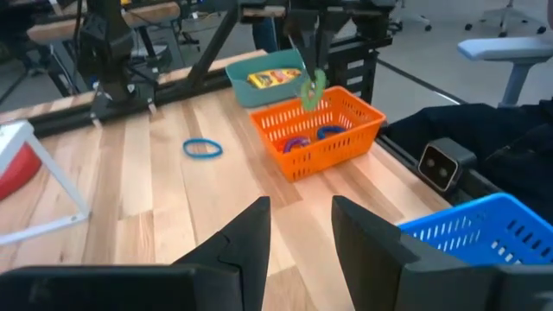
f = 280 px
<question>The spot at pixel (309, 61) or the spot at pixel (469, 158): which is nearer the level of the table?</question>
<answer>The spot at pixel (469, 158).</answer>
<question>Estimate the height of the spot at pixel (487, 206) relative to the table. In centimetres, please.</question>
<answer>Approx. 5 cm.</answer>
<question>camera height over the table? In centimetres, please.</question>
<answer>Approx. 26 cm.</answer>
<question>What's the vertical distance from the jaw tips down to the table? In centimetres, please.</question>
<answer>Approx. 17 cm.</answer>
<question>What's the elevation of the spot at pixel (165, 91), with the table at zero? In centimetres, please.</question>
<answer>Approx. 2 cm.</answer>
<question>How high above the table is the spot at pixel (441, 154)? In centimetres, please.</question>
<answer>Approx. 5 cm.</answer>
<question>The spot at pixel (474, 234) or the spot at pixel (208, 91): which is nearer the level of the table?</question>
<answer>The spot at pixel (208, 91).</answer>
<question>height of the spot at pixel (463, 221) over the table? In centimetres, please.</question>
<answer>Approx. 4 cm.</answer>
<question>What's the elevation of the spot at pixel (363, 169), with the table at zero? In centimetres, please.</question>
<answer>Approx. 0 cm.</answer>
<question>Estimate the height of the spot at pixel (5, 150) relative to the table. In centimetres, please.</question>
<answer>Approx. 14 cm.</answer>
